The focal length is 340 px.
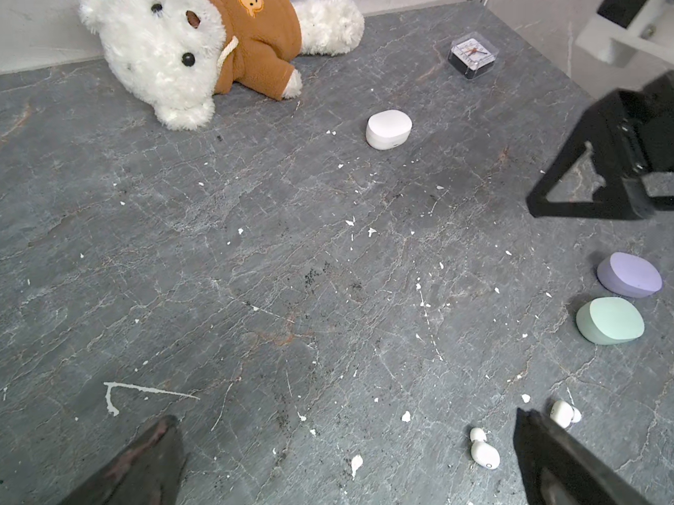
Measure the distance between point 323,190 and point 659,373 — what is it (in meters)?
0.386

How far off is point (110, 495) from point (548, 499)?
0.094m

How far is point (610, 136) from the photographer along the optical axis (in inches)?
7.20

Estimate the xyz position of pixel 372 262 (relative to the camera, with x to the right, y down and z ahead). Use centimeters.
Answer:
(3.7, 0.9, 34.4)

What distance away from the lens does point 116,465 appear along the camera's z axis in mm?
73

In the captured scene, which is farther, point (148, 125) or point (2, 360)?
point (148, 125)

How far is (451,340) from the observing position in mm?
315

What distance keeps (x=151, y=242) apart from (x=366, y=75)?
36.0 cm

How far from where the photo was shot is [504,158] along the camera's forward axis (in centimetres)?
44.8

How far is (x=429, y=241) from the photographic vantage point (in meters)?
0.366

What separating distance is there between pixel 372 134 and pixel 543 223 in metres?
0.233

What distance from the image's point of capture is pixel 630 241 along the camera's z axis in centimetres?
40.6

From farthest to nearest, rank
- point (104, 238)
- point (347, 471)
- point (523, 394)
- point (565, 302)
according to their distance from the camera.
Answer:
1. point (565, 302)
2. point (104, 238)
3. point (523, 394)
4. point (347, 471)

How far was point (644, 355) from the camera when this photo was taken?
333mm

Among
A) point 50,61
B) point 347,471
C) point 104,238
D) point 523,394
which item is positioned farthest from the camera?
point 50,61

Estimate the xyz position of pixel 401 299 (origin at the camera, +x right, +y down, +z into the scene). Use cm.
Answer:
(6.3, 4.2, 32.9)

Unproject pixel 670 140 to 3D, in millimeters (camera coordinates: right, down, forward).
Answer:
(175, -55, 168)

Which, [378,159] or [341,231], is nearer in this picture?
[341,231]

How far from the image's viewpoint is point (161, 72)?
0.349 meters

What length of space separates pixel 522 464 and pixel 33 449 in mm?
305

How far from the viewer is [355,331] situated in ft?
1.010

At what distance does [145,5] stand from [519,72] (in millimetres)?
552

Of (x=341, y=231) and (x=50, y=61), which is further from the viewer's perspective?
(x=50, y=61)
